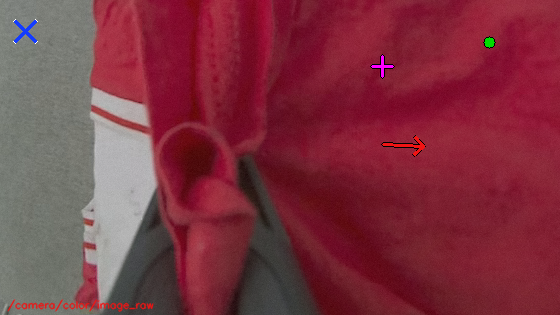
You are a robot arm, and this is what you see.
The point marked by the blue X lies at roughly 358 mm from the camera.
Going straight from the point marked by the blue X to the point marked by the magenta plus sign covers 321 mm.
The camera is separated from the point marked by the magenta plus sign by 156 mm.
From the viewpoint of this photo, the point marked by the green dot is 151 mm away.
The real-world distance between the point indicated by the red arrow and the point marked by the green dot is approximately 37 mm.
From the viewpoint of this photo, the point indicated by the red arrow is 151 mm away.
